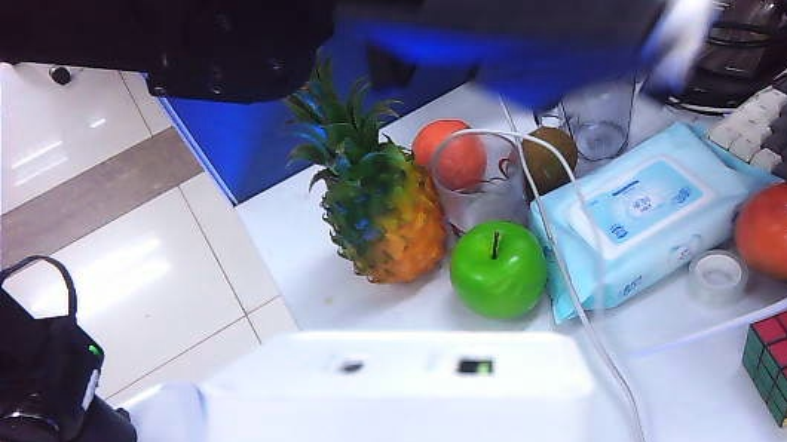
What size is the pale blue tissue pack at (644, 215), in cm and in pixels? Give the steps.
Physical size ≈ 16.4 cm
Endpoints: (564, 259), (731, 168)
Size in the image = √((731 - 564)² + (259 - 168)²) = 190 px
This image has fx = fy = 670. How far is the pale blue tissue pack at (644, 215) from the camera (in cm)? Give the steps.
Depth = focal length · physical size / size in the image = 670 · 16.4 / 190 = 57.8 cm
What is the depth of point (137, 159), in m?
2.074
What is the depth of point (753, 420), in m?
0.487
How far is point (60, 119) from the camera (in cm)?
230.7
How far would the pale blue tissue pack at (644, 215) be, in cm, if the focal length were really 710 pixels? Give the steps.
Depth = focal length · physical size / size in the image = 710 · 16.4 / 190 = 61.3 cm
